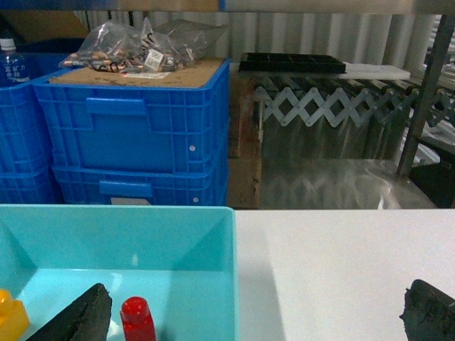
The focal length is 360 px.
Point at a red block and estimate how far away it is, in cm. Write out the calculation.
Position in the image: (138, 325)
Endpoints: (122, 327), (153, 321)
Apparent size = √((153 − 122)² + (327 − 321)²) = 32 px
Real size ≈ 3.1 cm
Distance from the camera = focal length × real size / apparent size = 360 × 3.1 / 32 = 34.9 cm
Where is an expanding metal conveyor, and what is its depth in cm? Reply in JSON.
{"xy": [335, 103], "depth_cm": 150.8}
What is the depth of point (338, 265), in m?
0.52
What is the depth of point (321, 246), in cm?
56.2
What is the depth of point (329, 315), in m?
0.43
